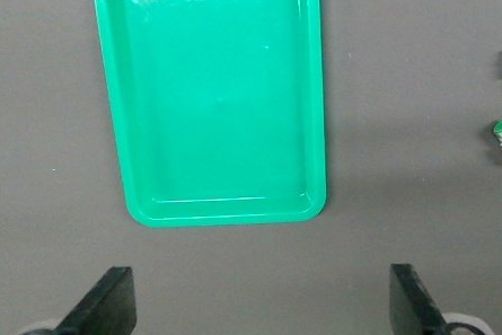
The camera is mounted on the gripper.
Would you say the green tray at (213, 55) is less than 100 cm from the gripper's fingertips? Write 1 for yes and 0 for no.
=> 1
